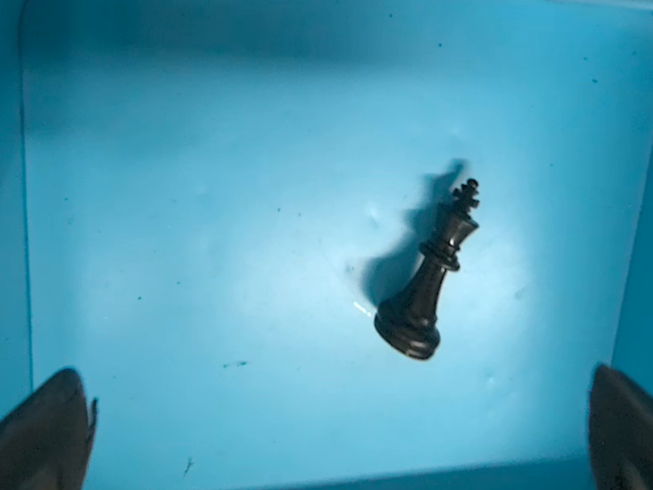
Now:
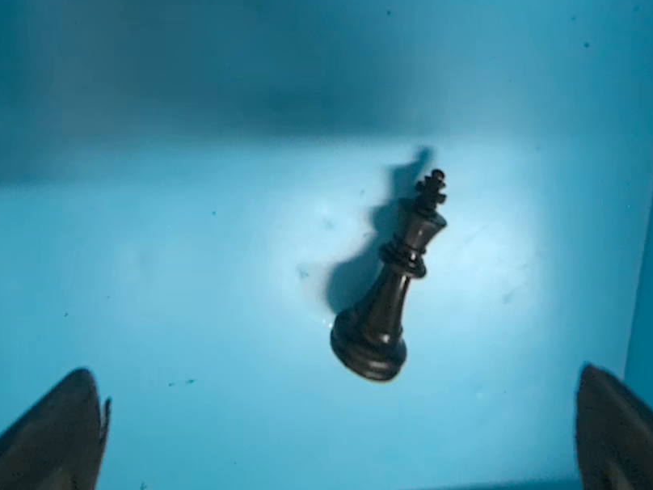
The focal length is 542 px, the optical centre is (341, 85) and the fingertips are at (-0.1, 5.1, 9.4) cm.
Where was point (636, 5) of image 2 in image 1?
[633, 51]
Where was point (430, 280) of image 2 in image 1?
[460, 276]
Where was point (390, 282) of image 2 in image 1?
[431, 274]
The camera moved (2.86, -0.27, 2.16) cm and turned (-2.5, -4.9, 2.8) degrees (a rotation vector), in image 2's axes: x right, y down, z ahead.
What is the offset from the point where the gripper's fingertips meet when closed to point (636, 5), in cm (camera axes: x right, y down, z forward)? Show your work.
In image 1: (633, 51)
Lens distortion: small
Without the rotation = (633, 51) rotated by (2.5, 4.9, -2.8) degrees = (695, 9)
Parallax in x = 695 − 636 = 59 px
Pixels from centre = 695 − 341 = 354 px
Depth = (focal length × move right − pixels from centre × move ahead) / parallax = (542 × 2.86 − 354 × 2.16) / 59 = (1550.12 − 764.64) / 59 = 785.48 / 59 = 13.3 cm
Right of the camera ≈ 7.2 cm
Down from the camera ≈ -1.8 cm
Offset = (right, down, depth) − fingertips = (7.2, -1.8, 13.3) − (-0.1, 5.1, 9.4) = (7.3, -6.9, 3.9) cm
If I closed now, would that point be between the fingertips? no
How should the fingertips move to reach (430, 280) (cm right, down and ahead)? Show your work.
In image 1: (460, 276)
Lens distortion: small
Without the rotation = (460, 276) rotated by (2.5, 4.9, -2.8) degrees = (516, 247)
Parallax in x = 516 − 430 = 86 px
Pixels from centre = 516 − 341 = 175 px
Depth = (focal length × move right − pixels from centre × move ahead) / parallax = (542 × 2.86 − 175 × 2.16) / 86 = (1550.12 − 378) / 86 = 1172.12 / 86 = 13.6 cm
Right of the camera ≈ 2.2 cm
Down from the camera ≈ 4.6 cm
Offset = (right, down, depth) − fingertips = (2.2, 4.6, 13.6) − (-0.1, 5.1, 9.4) = (2.3, -0.5, 4.2) cm
If I closed now, would that point be between the fingertips? no
